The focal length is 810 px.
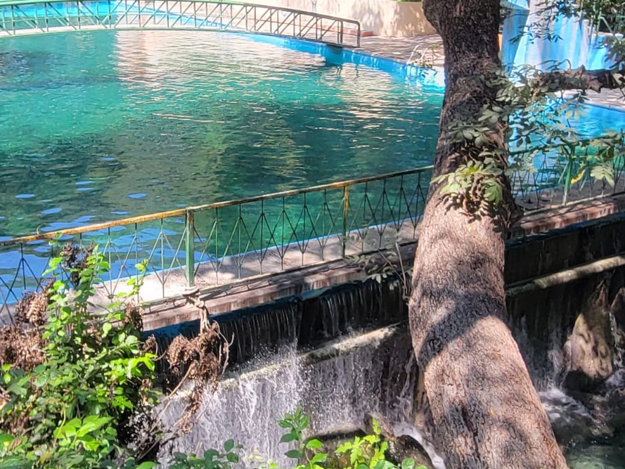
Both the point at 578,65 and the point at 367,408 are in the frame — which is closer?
the point at 367,408

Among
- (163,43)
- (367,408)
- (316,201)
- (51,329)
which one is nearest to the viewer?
(51,329)

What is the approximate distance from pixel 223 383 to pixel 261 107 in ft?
39.7

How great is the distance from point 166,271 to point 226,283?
70 centimetres

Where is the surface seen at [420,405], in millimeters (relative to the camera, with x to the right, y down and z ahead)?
(1262, 1997, 9511)

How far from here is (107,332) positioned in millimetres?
5542

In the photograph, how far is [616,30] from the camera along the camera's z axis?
12.7 metres

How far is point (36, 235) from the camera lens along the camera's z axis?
700 centimetres

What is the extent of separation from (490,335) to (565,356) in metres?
4.65

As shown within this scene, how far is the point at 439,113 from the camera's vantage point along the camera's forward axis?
19.3 meters

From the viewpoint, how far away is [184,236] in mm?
10793

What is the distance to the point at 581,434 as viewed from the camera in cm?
974

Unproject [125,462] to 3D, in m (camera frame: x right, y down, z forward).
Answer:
(-1.23, 1.50, 5.28)

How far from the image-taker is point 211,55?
25.9 m

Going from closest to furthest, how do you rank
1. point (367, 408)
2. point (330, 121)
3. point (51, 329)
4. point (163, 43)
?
1. point (51, 329)
2. point (367, 408)
3. point (330, 121)
4. point (163, 43)

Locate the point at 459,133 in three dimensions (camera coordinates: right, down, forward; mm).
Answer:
(1312, -907, 7245)

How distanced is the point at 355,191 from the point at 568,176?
4.20 metres

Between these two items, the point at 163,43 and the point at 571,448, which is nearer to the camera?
the point at 571,448

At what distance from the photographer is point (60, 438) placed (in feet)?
14.7

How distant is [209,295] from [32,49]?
20.7 metres

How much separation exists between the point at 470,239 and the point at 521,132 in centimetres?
142

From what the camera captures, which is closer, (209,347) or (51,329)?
(51,329)

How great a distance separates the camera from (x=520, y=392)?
21.2 ft
